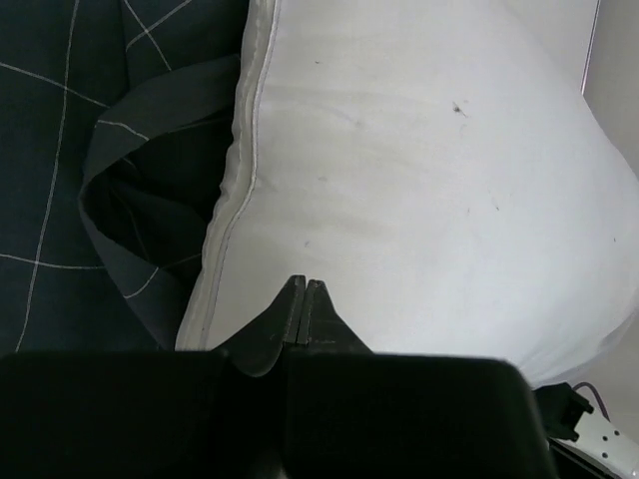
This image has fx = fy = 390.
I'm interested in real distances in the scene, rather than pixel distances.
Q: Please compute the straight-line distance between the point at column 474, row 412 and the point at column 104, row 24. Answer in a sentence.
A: The distance separating the point at column 474, row 412 and the point at column 104, row 24 is roughly 27.0 cm.
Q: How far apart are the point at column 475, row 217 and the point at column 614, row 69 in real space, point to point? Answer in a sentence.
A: The estimated distance from the point at column 614, row 69 to the point at column 475, row 217 is 62.4 cm.
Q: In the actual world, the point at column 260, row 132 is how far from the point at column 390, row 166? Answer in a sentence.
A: Measured in 3D, the distance from the point at column 260, row 132 to the point at column 390, row 166 is 7.5 cm.
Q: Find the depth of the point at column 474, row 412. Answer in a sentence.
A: The distance from the camera to the point at column 474, row 412 comes out to 3.1 cm.
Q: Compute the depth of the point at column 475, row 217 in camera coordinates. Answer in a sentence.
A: The point at column 475, row 217 lies at roughly 25.0 cm from the camera.
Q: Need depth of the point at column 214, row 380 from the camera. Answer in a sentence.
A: Along the camera's viewing axis, the point at column 214, row 380 is 3.8 cm out.
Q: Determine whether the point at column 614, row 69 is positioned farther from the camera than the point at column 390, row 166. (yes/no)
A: Yes
